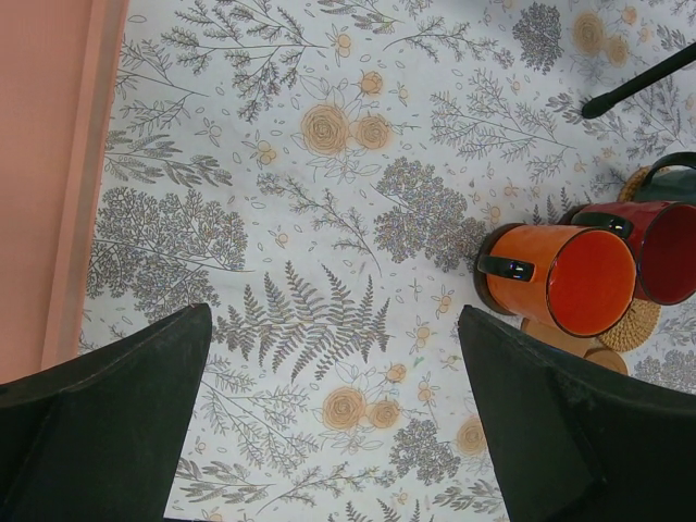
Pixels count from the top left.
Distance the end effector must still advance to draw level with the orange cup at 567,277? 6.5 inches
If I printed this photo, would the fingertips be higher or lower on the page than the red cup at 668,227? lower
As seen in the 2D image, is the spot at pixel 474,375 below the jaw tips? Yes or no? yes
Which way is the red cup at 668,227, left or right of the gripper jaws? right
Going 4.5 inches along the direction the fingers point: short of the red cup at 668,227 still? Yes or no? yes
